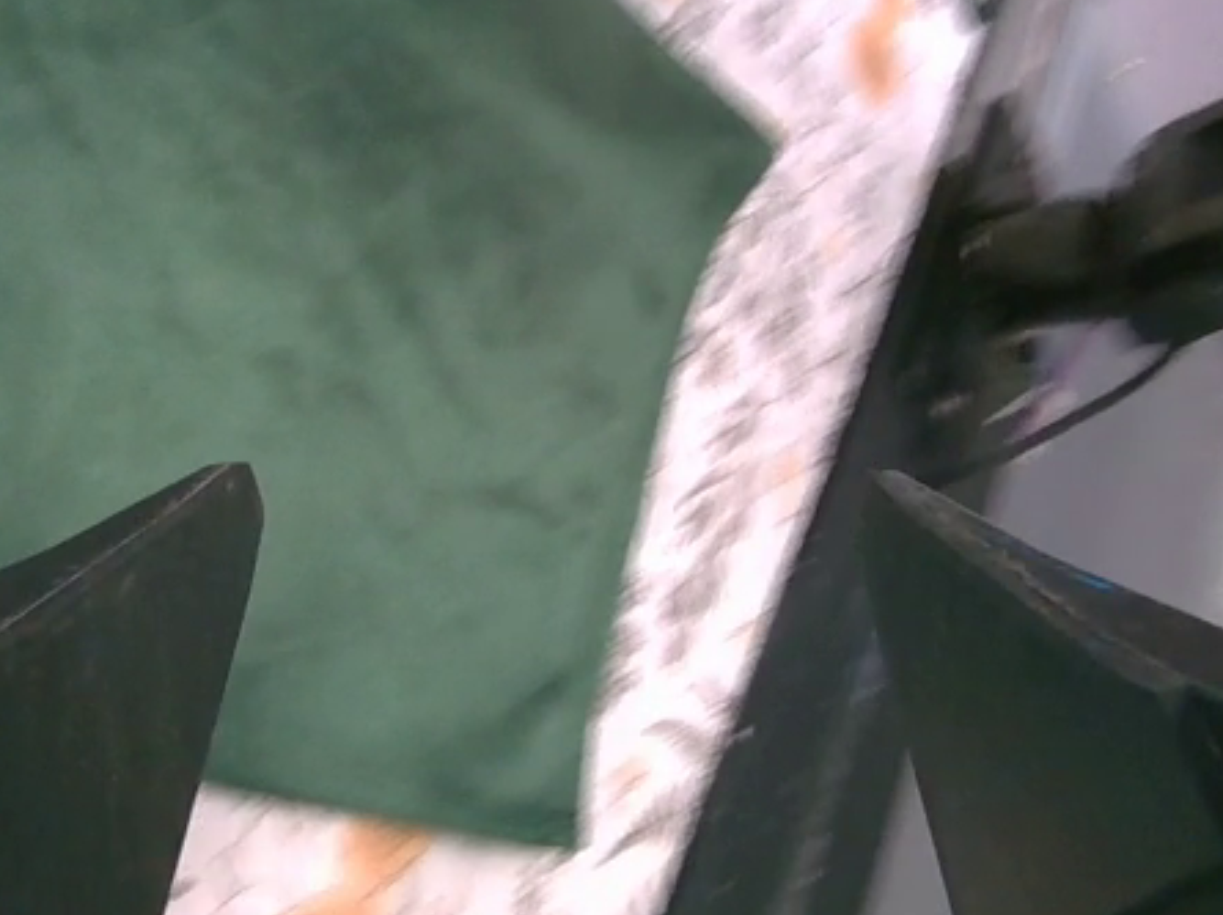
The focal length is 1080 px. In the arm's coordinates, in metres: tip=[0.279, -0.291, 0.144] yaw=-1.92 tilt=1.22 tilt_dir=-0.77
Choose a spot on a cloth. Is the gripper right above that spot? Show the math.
Cloth: pixel (215, 133)
Spot straight below the gripper: (139, 501)
Error right in the image ≈ 0.010 m
Error up in the image ≈ 0.084 m
Image right, in the arm's axes = (cos(yaw), sin(yaw)) = (cos(-1.92), sin(-1.92)) = (-0.342, -0.940)
Image up, in the arm's axes = (-sin(yaw), cos(yaw)) = (0.940, -0.342)
Move = error right · image right + error up · image up = 0.010 · (-0.342, -0.940) + 0.084 · (0.940, -0.342) = (0.076, -0.038) m
Goal = tip + move = (0.279, -0.291) + (0.076, -0.038) = (0.355, -0.329) m
Distance to move = √(0.076² + (-0.038)²) = 0.085 m
Lined up (within 0.02 m)? 0.085 ≥ 0.02, so no
